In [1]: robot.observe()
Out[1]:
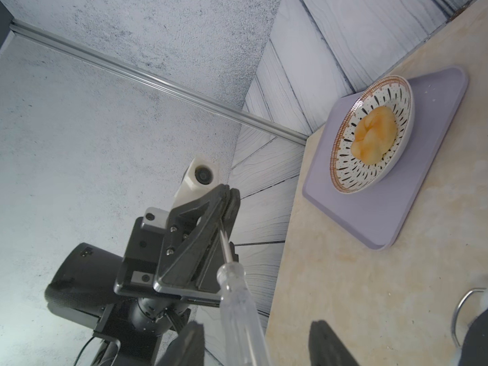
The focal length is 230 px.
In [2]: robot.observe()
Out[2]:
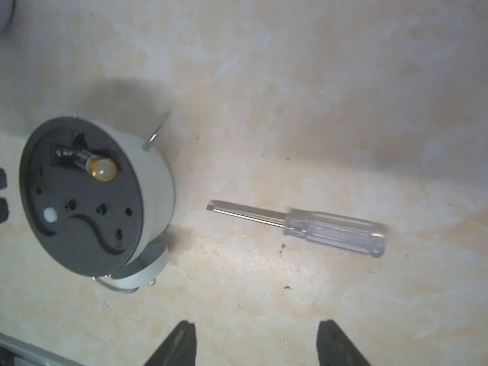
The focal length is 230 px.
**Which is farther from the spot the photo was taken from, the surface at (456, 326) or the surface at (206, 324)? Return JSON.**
{"answer": "surface at (206, 324)"}

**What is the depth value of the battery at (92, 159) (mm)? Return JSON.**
{"answer_mm": 164}

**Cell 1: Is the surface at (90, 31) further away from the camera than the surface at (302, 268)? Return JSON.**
{"answer": true}

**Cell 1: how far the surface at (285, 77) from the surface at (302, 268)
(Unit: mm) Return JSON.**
{"answer_mm": 464}

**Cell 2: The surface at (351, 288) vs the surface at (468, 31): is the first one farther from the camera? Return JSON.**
{"answer": true}

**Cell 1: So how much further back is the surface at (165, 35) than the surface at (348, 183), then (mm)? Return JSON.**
{"answer_mm": 227}

